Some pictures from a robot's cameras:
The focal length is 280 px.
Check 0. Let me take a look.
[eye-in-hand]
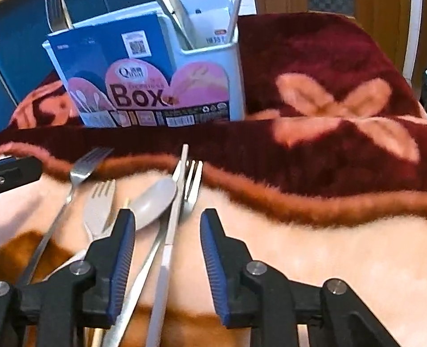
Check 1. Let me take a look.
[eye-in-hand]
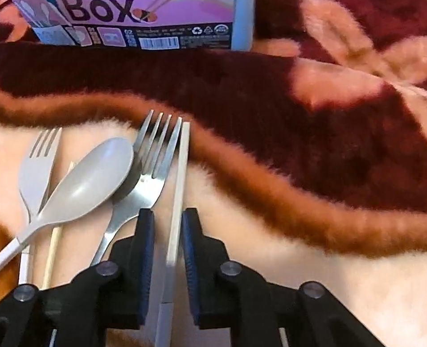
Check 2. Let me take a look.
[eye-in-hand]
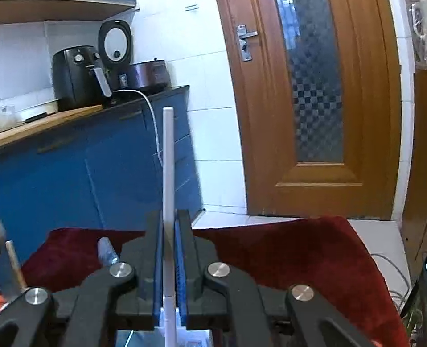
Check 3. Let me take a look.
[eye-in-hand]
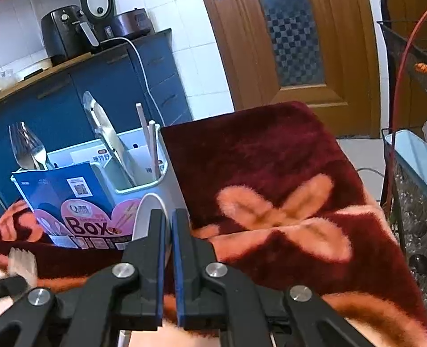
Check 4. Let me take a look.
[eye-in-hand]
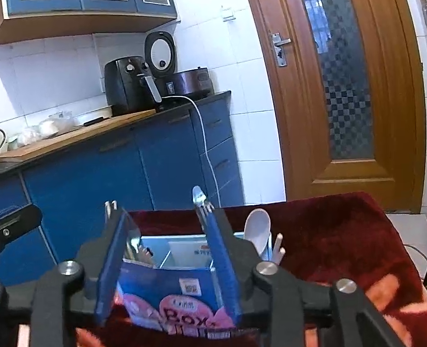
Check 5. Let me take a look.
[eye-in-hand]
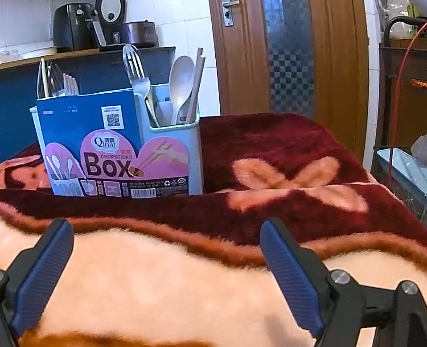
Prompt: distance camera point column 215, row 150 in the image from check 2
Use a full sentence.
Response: The distance from the camera to point column 215, row 150 in the image from check 2 is 156.2 centimeters.

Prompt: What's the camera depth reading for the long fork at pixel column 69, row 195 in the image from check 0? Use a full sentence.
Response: The long fork at pixel column 69, row 195 in the image from check 0 has a depth from the camera of 21.7 centimeters.

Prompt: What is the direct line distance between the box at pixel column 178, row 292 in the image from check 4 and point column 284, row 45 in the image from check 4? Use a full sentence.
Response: In the real scene, the box at pixel column 178, row 292 in the image from check 4 and point column 284, row 45 in the image from check 4 are separated by 136.5 centimeters, point to point.

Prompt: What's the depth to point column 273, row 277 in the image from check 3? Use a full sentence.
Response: The camera sees point column 273, row 277 in the image from check 3 at a depth of 21.9 centimeters.

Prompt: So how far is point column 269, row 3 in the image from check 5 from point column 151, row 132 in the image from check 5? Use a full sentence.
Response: distance from point column 269, row 3 in the image from check 5 to point column 151, row 132 in the image from check 5 is roughly 134.5 centimeters

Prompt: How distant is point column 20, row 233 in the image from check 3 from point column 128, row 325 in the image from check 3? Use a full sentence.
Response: The actual distance between point column 128, row 325 in the image from check 3 and point column 20, row 233 in the image from check 3 is close to 42.9 centimeters.

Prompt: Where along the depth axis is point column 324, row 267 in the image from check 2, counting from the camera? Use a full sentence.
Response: The distance between the lens and point column 324, row 267 in the image from check 2 is 34.9 centimeters.

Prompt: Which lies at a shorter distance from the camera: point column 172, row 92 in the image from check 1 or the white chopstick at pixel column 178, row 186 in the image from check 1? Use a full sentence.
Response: Comparing how far point column 172, row 92 in the image from check 1 and the white chopstick at pixel column 178, row 186 in the image from check 1 are from the camera, the nearer is the white chopstick at pixel column 178, row 186 in the image from check 1.

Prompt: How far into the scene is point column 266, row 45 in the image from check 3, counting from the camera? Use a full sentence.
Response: The distance from the camera to point column 266, row 45 in the image from check 3 comes out to 130.3 centimeters.

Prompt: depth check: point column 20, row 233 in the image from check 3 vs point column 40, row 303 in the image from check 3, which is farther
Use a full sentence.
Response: In terms of distance to the camera, between point column 20, row 233 in the image from check 3 and point column 40, row 303 in the image from check 3 the larger belongs to point column 20, row 233 in the image from check 3.

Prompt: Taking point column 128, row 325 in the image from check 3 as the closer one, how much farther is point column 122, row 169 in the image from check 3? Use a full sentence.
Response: Point column 122, row 169 in the image from check 3 is farther from the camera than point column 128, row 325 in the image from check 3 by 22.4 centimeters.

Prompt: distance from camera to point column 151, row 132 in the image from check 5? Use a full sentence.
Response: The picture puts point column 151, row 132 in the image from check 5 at a depth of 25.9 centimeters.

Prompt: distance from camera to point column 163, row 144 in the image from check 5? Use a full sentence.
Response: From where the picture was taken, point column 163, row 144 in the image from check 5 is about 26.2 centimeters away.

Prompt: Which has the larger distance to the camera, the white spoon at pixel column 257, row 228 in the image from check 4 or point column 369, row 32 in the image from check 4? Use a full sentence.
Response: Of the white spoon at pixel column 257, row 228 in the image from check 4 and point column 369, row 32 in the image from check 4, the more remote from the camera is point column 369, row 32 in the image from check 4.

